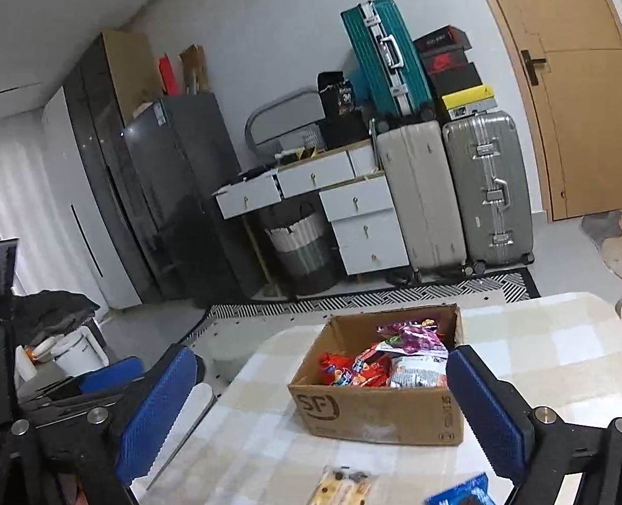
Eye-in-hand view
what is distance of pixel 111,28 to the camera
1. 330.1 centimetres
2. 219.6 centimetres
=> 2
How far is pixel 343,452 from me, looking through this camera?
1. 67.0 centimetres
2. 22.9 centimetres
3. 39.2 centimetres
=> 3
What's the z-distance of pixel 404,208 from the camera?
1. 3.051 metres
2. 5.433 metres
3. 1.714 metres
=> 3
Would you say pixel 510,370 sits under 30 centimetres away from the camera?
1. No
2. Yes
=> 1
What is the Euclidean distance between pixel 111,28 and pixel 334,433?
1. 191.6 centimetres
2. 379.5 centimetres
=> 2
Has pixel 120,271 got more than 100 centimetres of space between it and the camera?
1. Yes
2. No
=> 1
